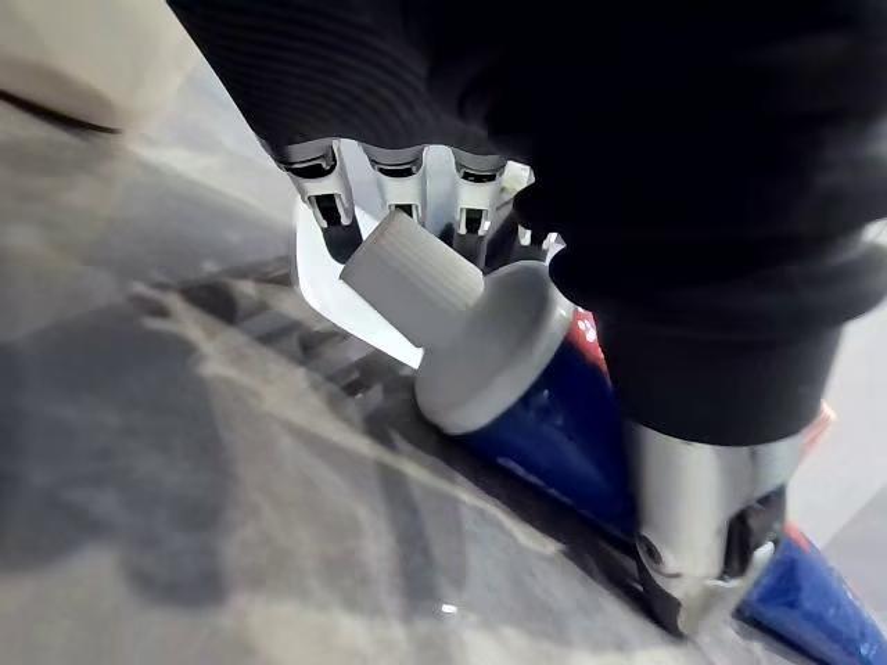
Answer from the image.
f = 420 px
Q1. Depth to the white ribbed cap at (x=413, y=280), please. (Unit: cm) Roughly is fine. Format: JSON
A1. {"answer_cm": 12}

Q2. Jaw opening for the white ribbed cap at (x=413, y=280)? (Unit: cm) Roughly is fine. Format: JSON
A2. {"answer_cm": 3}

